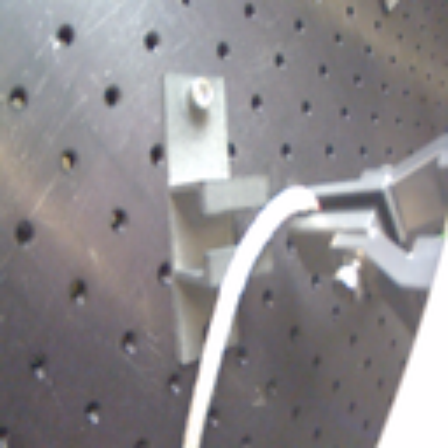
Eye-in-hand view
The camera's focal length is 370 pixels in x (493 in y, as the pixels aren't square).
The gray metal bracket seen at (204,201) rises 2.7 centimetres from the table.
